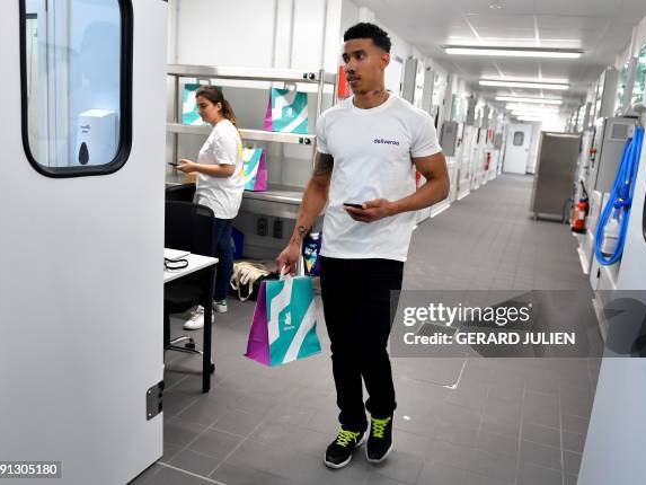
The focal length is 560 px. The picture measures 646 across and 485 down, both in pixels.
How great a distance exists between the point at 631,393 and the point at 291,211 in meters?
3.29

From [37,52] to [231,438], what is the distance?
1694 millimetres

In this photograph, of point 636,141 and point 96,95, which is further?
point 636,141

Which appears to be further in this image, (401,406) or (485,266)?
(485,266)

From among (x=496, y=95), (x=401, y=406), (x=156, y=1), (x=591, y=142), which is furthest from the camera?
(x=496, y=95)

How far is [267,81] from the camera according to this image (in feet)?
16.7

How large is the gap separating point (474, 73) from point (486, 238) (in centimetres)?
421

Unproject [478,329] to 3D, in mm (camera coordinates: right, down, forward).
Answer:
(1133, 636, 4037)

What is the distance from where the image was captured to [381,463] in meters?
2.32

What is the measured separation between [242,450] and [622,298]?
1.61 m

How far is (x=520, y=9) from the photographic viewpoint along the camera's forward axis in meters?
5.19

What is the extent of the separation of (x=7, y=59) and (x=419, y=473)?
204cm

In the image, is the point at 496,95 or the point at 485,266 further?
the point at 496,95

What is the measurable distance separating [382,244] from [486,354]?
1.91 m

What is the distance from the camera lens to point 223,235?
12.6ft

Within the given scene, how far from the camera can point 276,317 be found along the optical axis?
6.90 feet

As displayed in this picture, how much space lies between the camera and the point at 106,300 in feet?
6.06

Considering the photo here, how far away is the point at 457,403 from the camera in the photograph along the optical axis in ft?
9.55

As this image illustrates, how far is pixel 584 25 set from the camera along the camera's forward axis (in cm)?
569

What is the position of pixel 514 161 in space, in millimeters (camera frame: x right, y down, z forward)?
(8717, -3665, 25186)

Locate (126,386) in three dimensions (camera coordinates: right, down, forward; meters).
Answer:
(-0.71, 0.52, 2.01)

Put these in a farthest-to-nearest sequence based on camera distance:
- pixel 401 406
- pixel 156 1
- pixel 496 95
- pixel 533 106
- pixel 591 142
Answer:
pixel 533 106 > pixel 496 95 > pixel 591 142 > pixel 401 406 > pixel 156 1

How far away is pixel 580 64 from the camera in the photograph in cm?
836
